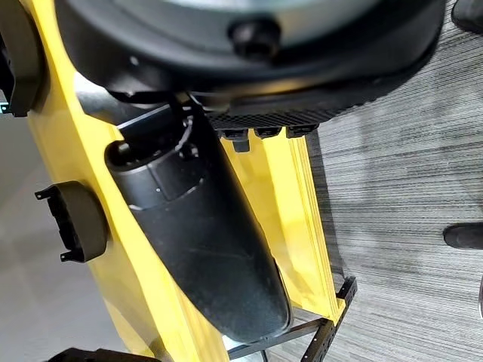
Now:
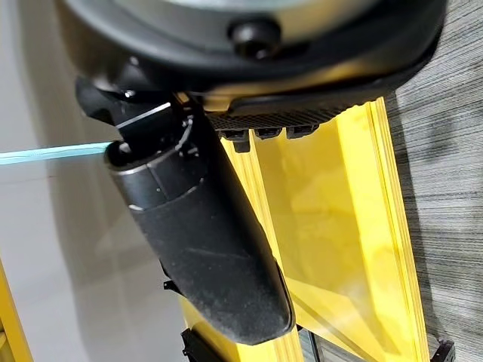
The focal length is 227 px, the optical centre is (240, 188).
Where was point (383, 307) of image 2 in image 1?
[297, 253]
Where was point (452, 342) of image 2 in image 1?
[354, 277]
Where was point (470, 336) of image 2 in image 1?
[367, 270]
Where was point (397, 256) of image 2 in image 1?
[305, 205]
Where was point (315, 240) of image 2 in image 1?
hidden
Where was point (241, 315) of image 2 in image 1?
moved
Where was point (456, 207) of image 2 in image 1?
[352, 161]
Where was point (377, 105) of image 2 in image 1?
hidden
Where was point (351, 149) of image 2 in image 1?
hidden
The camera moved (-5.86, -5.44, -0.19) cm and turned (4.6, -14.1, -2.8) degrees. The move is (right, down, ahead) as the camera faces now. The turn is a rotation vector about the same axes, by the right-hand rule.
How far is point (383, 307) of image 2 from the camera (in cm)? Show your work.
Same point in image 1: (297, 253)
Lens distortion: small
With the camera's turn undone = (297, 253) rotated by (-4.6, 14.1, 2.8) degrees = (360, 286)
Parallax in x = 360 - 383 = -23 px
Pixels from centre = 360 - 240 = 120 px
Depth = (focal length * move right - pixels from centre * move ahead) / parallax = (227 * (-5.86) - 120 * (-0.19)) / (-23) = (-1330.22 - (-22.8)) / (-23) = -1307.42 / (-23) = 56.8 cm
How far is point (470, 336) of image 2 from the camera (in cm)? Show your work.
Same point in image 1: (367, 270)
Lens distortion: too large to triangulate
Estimated depth ~ 57.5 cm
